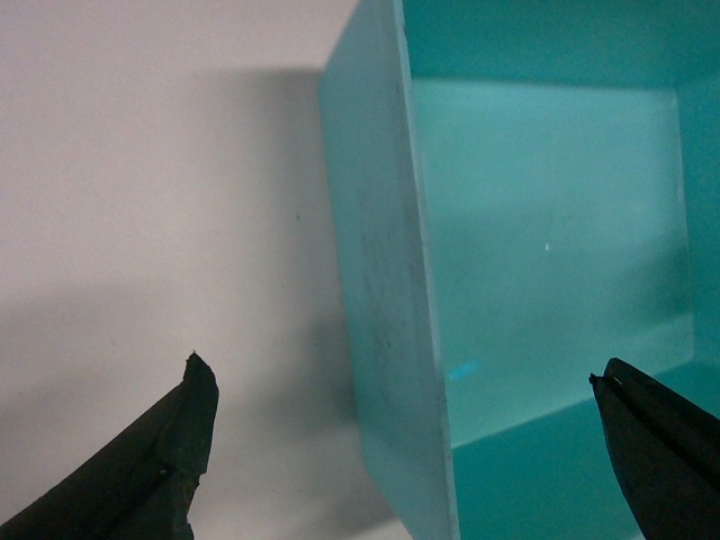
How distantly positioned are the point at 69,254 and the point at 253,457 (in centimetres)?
12.1

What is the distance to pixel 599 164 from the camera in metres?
0.309

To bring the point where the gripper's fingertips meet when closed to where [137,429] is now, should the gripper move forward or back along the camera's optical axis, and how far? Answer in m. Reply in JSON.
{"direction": "back", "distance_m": 0.020}

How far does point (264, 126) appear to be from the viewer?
8.56 inches

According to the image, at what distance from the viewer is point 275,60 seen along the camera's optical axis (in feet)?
0.721

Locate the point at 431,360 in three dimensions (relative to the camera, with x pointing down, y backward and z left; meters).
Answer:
(0.024, -0.135, -0.018)

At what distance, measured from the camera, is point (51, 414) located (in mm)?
183

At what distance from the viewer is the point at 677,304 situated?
0.349 meters

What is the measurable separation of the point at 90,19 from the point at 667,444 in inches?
9.64

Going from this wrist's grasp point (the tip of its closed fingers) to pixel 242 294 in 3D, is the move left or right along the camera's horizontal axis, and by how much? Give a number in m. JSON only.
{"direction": "left", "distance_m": 0.069}

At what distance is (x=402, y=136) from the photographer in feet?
0.436

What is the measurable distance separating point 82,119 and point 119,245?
0.054 metres

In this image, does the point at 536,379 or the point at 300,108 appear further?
the point at 536,379

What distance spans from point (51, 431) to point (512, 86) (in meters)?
0.296

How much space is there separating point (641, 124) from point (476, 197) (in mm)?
162

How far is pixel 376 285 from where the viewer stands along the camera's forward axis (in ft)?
0.588

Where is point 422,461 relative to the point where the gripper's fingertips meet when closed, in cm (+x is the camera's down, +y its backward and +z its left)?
(3.9, -5.4, -0.9)

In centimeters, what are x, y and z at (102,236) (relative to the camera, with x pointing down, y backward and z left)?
(-1.8, -19.1, 11.3)

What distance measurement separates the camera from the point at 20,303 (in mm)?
180

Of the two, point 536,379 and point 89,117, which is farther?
point 536,379

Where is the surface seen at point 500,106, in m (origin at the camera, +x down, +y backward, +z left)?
(-0.105, -0.272, -0.078)

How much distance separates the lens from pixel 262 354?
8.56 inches

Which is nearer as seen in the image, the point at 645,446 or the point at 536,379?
the point at 645,446

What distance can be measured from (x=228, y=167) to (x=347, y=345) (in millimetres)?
105

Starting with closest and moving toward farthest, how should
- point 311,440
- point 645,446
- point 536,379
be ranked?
point 645,446, point 311,440, point 536,379

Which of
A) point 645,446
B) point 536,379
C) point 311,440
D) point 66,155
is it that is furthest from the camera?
point 536,379

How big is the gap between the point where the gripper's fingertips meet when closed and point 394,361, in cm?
7.1
